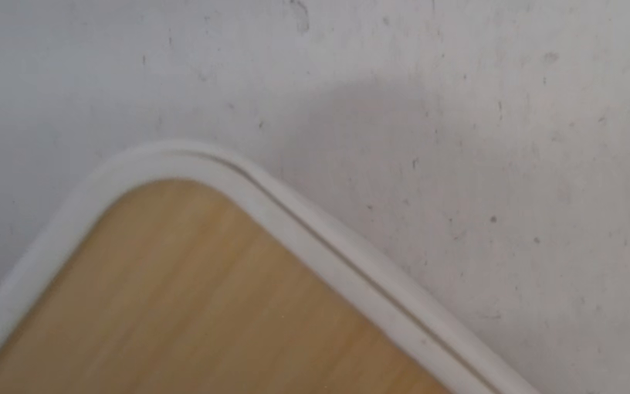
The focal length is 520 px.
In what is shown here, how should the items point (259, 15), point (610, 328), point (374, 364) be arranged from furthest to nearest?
point (259, 15) → point (610, 328) → point (374, 364)

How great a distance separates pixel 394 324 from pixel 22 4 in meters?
0.156

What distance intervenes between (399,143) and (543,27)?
0.049 metres

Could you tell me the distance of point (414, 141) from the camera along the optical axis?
14.7 centimetres

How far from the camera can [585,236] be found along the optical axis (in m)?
0.125

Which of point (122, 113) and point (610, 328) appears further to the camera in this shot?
point (122, 113)

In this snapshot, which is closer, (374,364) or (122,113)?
(374,364)

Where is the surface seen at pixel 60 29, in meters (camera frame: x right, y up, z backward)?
(-0.066, 0.041, -0.193)

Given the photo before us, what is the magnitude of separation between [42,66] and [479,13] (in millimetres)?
126

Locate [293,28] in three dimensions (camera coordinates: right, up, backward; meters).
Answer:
(-0.003, 0.042, -0.167)

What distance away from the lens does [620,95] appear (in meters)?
0.129

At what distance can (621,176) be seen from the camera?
0.409 ft

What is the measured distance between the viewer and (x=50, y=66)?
7.55 inches

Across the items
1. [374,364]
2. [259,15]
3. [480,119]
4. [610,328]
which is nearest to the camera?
[374,364]

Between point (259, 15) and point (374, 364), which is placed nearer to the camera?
point (374, 364)

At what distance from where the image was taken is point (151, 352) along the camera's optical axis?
105mm

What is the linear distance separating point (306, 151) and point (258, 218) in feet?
0.189

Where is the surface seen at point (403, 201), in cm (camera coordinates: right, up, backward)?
(2.4, -0.1, -14.5)

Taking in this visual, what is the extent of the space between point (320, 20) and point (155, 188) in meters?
0.077

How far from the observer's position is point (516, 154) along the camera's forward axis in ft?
0.447

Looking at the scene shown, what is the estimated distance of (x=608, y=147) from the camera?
0.418 feet

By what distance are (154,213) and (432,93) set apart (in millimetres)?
78

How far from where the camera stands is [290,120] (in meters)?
0.162
